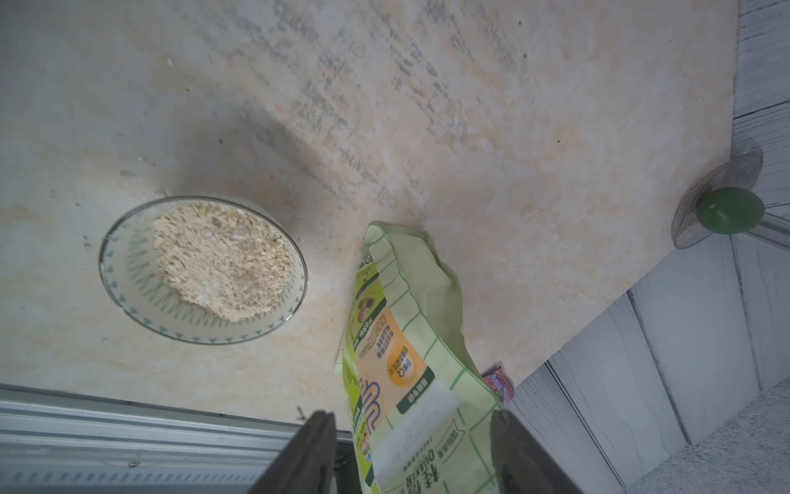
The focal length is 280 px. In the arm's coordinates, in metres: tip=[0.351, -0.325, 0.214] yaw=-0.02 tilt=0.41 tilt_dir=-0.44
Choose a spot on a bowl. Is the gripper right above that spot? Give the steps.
Bowl: at (138, 290)
Going straight down, the gripper lands at: (320, 190)
Error right in the picture ≈ -0.135 m
Error up in the picture ≈ -0.030 m
Picture right, in the arm's axes = (cos(yaw), sin(yaw)) = (cos(-0.02), sin(-0.02)) = (1.000, -0.020)
Picture up, in the arm's axes = (-sin(yaw), cos(yaw)) = (0.020, 1.000)
Move = error right × picture right + error up × picture up = -0.135 × (1.000, -0.020) + (-0.030) × (0.020, 1.000) = (-0.136, -0.027) m
New position = tip + move = (0.351, -0.325) + (-0.136, -0.027) = (0.215, -0.352) m
Length of the move = √((-0.136)² + (-0.027)²) = 0.139 m
Lined up (within 0.02 m)? 0.139 ≥ 0.02, so no
